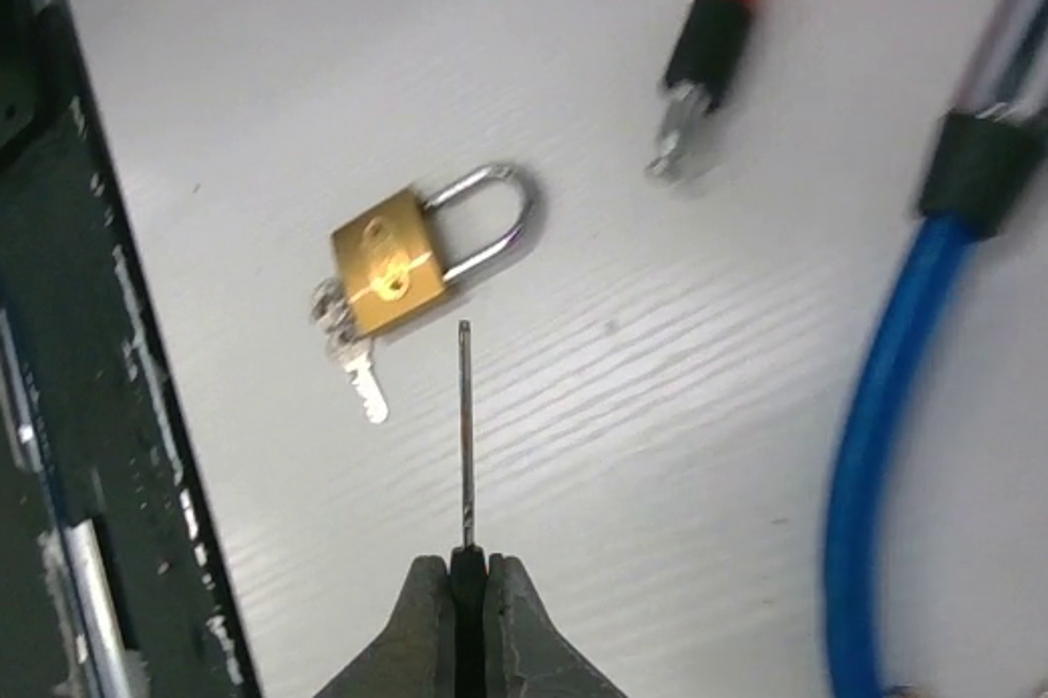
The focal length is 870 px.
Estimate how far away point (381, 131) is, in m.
0.28
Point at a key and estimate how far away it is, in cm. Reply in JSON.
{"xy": [348, 351], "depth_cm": 27.8}
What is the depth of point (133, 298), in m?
0.32
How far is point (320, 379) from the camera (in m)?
0.28
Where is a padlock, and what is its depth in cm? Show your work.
Position in the image: (397, 272)
Opposite edges: (343, 290), (532, 183)
Size in pixels = sqrt((532 - 343)^2 + (290 - 183)^2) = 217 px
Physical size ≈ 6.5 cm
Depth = focal length * physical size / size in pixels = 870 * 6.5 / 217 = 26.1 cm
